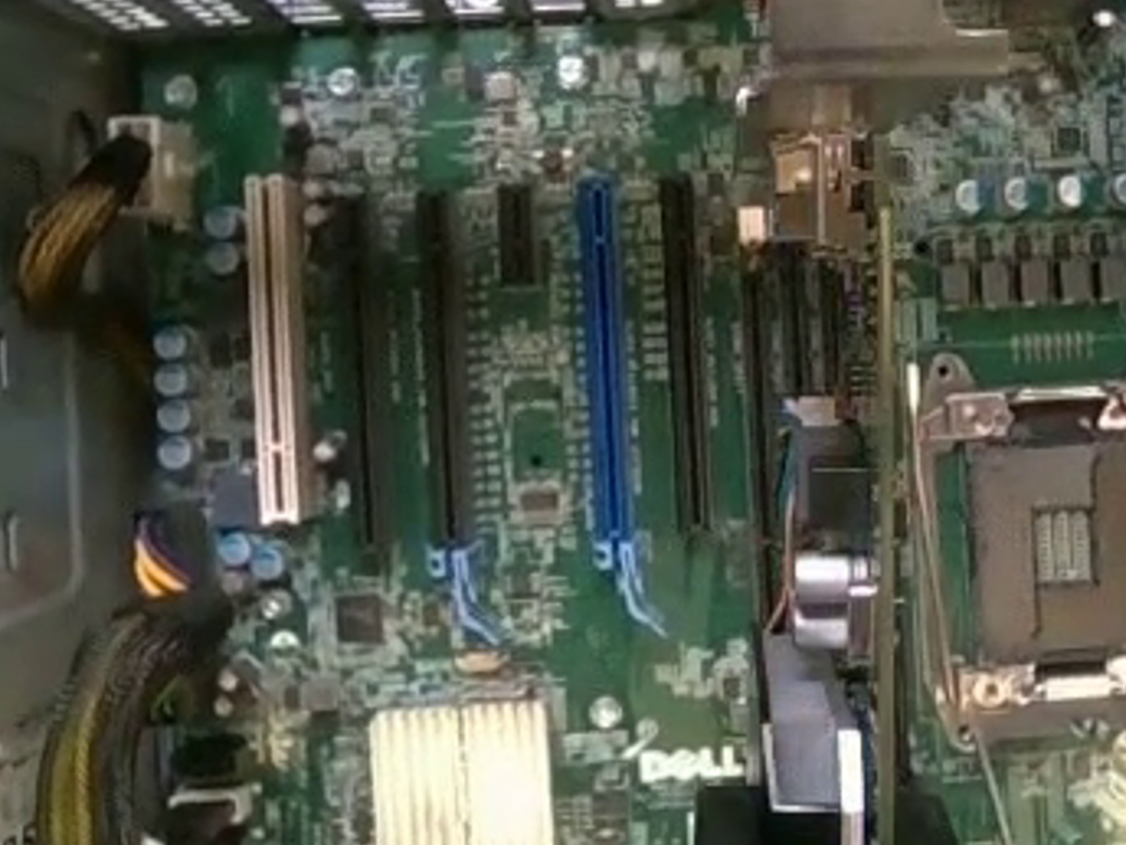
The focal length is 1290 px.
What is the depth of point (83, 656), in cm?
25.1
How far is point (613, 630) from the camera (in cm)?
32.9
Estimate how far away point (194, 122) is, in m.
0.33
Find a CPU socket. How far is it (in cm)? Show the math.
Pixel: (1049, 558)
Opposite edges: (1053, 388), (1072, 715)
Size in the image = sqrt((1072 - 1053)^2 + (715 - 388)^2) = 328 px
Physical size: about 8.3 cm
Distance from the camera = focal length * physical size / size in the image = 1290 * 8.3 / 328 = 32.6 cm
